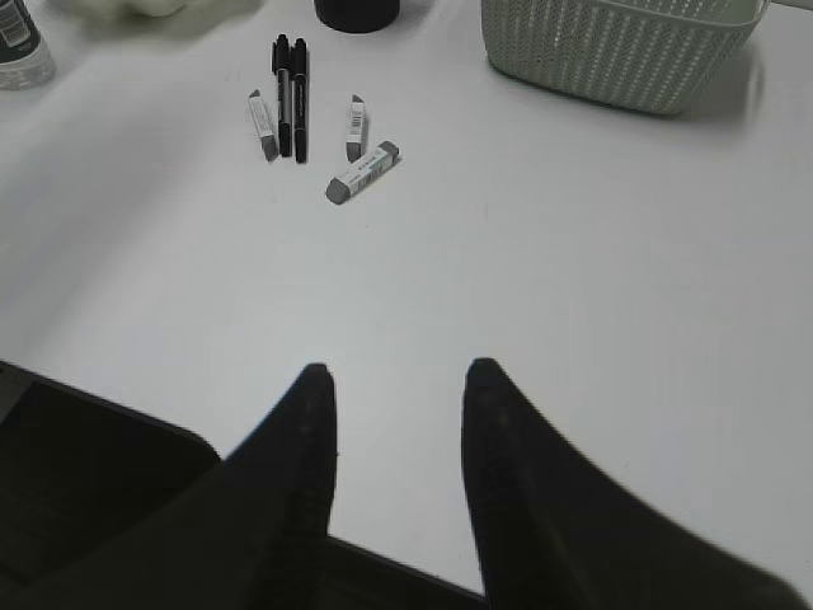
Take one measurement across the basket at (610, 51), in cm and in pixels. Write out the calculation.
Actual size ≈ 17.5 cm
Edges: (488, 57), (732, 57)
Apparent size = 732 - 488 = 244 px
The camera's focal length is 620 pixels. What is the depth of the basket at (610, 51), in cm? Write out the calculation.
Depth = focal length × actual size / apparent size = 620 × 17.5 / 244 = 44.5 cm
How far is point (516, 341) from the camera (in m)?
0.371
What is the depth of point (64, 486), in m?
0.341
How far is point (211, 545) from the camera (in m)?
0.065
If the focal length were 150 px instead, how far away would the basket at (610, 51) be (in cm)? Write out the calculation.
Depth = focal length × actual size / apparent size = 150 × 17.5 / 244 = 10.8 cm
